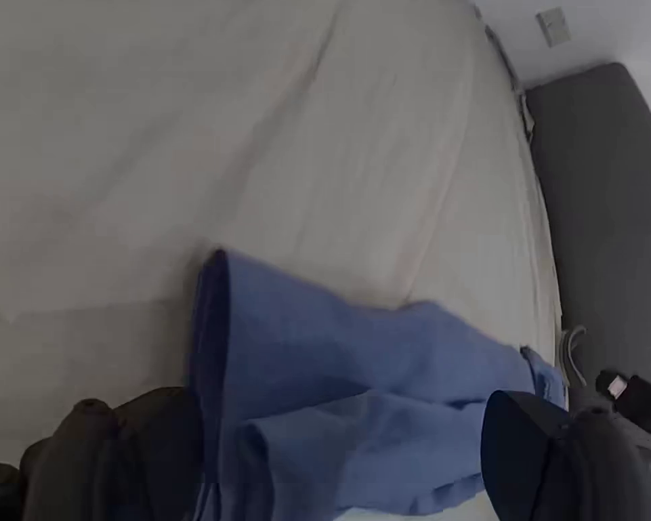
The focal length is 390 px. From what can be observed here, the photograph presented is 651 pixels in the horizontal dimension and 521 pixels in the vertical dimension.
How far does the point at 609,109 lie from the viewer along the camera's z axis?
3.526 feet

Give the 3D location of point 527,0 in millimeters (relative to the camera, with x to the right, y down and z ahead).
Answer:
(707, -905, 1018)

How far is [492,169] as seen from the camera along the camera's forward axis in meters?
0.48

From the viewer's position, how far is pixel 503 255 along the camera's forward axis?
447 mm

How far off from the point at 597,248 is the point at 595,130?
46.4 centimetres

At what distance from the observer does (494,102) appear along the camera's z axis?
2.007 ft

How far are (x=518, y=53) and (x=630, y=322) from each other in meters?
1.08

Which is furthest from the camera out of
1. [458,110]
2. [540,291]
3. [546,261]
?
[546,261]

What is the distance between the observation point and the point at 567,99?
1.21 m

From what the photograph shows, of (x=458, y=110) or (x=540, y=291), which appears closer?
(x=458, y=110)

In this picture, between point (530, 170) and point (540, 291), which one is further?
point (530, 170)

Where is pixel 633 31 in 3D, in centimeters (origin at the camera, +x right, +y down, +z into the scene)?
(117.2, -84.9, 96.8)

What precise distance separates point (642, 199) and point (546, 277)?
0.55 metres

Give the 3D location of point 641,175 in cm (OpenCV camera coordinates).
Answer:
(101.1, -25.2, 93.8)

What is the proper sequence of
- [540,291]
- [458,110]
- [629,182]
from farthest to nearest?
[629,182]
[540,291]
[458,110]

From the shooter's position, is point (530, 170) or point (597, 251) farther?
point (597, 251)

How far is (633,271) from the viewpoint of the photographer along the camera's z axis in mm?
885

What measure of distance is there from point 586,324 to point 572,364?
13.2 centimetres

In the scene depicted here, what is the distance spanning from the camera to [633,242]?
0.91 metres

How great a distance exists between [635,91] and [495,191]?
118.9 centimetres

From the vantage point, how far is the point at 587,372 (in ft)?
2.92

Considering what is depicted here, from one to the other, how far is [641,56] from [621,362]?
1220 mm

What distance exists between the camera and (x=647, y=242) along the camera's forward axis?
87.5 cm
